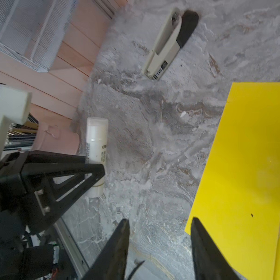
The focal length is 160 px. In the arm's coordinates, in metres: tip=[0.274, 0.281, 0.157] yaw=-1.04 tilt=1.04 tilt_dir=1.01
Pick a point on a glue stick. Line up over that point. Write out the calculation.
Glue stick: at (95, 145)
Going straight down, the gripper lands at: (225, 216)
Offset right in the picture ≈ -0.107 m
Offset up in the picture ≈ 0.078 m
Picture right, in the arm's axes = (cos(yaw), sin(yaw)) = (cos(-1.04), sin(-1.04)) = (0.506, -0.862)
Picture up, in the arm's axes = (-sin(yaw), cos(yaw)) = (0.862, 0.506)
Move = offset right · picture right + offset up · picture up = -0.107 · (0.506, -0.862) + 0.078 · (0.862, 0.506) = (0.013, 0.132) m
Target = tip + move = (0.274, 0.281) + (0.013, 0.132) = (0.287, 0.413) m
Distance to move = √(0.013² + 0.132²) = 0.133 m
Lined up before moving (within 0.02 m)? 0.133 ≥ 0.02, so no
